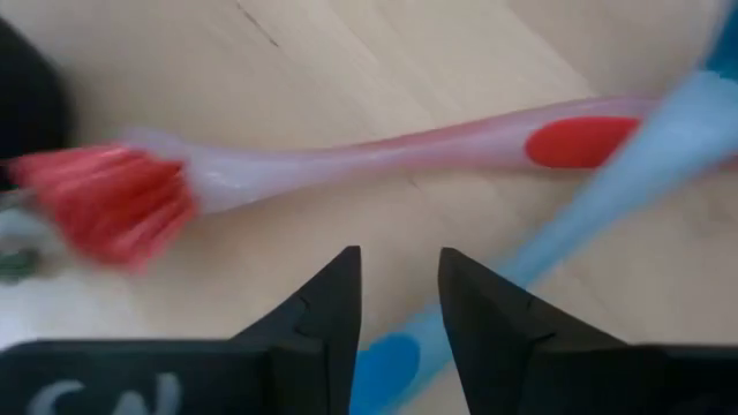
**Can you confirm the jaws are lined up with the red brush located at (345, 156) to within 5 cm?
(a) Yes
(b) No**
a

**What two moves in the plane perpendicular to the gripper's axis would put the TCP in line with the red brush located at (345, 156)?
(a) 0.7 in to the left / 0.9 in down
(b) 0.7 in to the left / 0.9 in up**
b

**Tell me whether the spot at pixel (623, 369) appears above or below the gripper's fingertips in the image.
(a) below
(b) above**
a

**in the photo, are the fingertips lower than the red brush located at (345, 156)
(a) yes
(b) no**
a

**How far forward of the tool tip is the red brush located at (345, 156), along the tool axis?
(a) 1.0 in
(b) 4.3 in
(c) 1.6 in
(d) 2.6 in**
c

